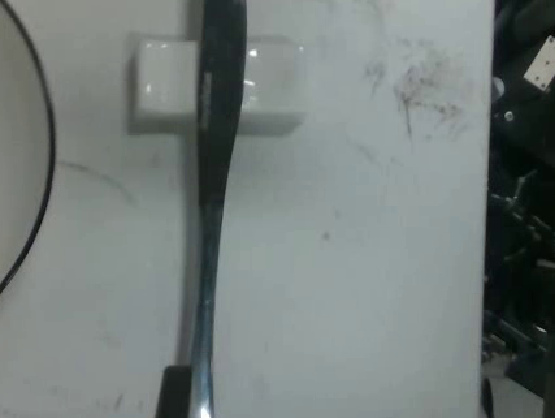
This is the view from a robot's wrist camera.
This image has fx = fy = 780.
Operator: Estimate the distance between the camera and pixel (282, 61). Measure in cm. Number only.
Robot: 33.0
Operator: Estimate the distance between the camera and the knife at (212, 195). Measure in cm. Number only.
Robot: 32.4
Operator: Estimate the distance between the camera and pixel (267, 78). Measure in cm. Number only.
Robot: 32.7
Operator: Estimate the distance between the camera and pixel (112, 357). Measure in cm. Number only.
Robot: 32.2
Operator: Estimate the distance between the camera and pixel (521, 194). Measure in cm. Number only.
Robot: 69.1
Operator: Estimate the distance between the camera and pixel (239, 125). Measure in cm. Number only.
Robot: 33.4
